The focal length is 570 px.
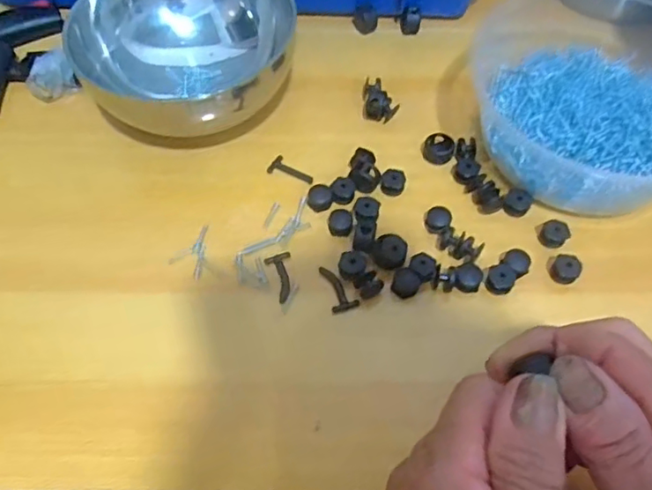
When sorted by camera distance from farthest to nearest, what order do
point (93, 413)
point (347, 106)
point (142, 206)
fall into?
point (347, 106)
point (142, 206)
point (93, 413)

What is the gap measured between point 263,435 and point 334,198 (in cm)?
12.9

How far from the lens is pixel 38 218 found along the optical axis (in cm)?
31.6

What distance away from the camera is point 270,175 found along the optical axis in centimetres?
33.1

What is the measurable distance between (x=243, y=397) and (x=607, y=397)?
0.501ft

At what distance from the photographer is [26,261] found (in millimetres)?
301

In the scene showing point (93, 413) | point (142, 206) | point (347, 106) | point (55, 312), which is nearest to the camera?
point (93, 413)

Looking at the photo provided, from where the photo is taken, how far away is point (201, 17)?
1.121 feet

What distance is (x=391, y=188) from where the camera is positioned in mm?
316

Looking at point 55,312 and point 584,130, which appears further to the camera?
point 584,130

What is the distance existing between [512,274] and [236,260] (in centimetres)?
13.9

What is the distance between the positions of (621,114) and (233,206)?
0.227 metres

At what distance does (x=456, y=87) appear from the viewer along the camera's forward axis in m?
0.358

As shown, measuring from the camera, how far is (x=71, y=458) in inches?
9.76

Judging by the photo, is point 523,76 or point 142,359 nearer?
point 142,359

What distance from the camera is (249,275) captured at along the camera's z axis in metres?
0.294

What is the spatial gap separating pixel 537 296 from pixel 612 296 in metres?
0.039

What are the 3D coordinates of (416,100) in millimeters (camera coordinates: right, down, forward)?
(57, -91, 360)

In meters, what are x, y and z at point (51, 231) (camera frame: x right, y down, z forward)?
(-0.149, -0.007, 0.311)

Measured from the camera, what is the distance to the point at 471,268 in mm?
289

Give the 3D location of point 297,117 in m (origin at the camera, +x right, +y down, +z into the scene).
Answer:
(-0.018, -0.078, 0.353)

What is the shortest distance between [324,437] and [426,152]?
174 mm

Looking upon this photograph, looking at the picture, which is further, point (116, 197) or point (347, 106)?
point (347, 106)
